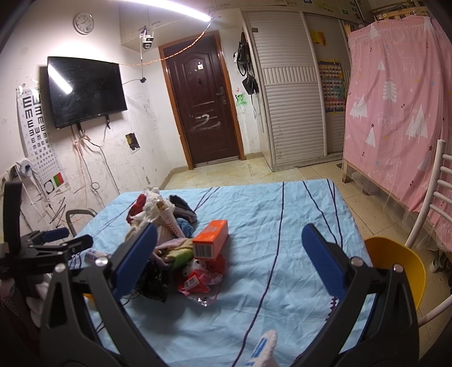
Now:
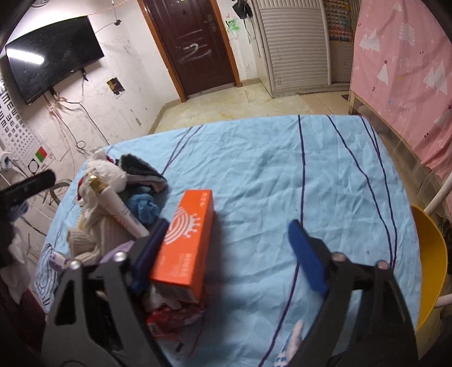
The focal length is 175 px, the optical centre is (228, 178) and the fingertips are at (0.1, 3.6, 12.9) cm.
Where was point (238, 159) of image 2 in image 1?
[243, 207]
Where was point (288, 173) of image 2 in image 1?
[272, 213]
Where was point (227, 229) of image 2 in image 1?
[235, 241]
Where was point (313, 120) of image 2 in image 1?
[292, 185]
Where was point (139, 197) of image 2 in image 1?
[182, 220]
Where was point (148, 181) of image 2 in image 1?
[186, 213]
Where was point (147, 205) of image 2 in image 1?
[187, 225]
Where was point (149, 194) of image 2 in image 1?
[187, 221]
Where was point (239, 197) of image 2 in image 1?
[243, 225]
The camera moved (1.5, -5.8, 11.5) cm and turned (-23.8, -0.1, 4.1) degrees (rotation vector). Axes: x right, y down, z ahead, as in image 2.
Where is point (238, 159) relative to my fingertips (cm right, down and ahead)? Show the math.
Match in image 1: (243, 207)
Lens distortion: small
Without the rotation = (243, 207) rotated by (23.8, 0.1, -4.1) degrees = (243, 132)
Disparity in y = 132 − 159 = -27 px
Pixels from centre = 132 − 178 = -46 px
Depth = (focal length × move down − pixels from centre × move ahead) / disparity = (175 × (-5.8) − (-46) × 11.5) / (-27) = (-1015 − (-529)) / (-27) = -486 / (-27) = 18.0 cm
Right of the camera = (x − centre x) × depth / focal length = (238 − 228) × 18.0 / 175 = 1.0 cm
Down from the camera = (y − centre y) × depth / focal length = (159 − 178) × 18.0 / 175 = -2.0 cm
Offset = (right, down, depth) − fingertips = (1.0, -2.0, 18.0) − (0.1, 3.6, 12.9) = (0.9, -5.6, 5.1) cm
Is that point where the fingertips would close? no
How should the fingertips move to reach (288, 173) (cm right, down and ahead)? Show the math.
Match in image 1: (272, 213)
Lens distortion: too large to triangulate
Depth by eye ≈ 16.0 cm
Right of the camera ≈ 5.7 cm
Down from the camera ≈ -0.4 cm
Offset = (right, down, depth) − fingertips = (5.7, -0.4, 16.0) − (0.1, 3.6, 12.9) = (5.6, -4.0, 3.1) cm
Is that point where the fingertips would close? no
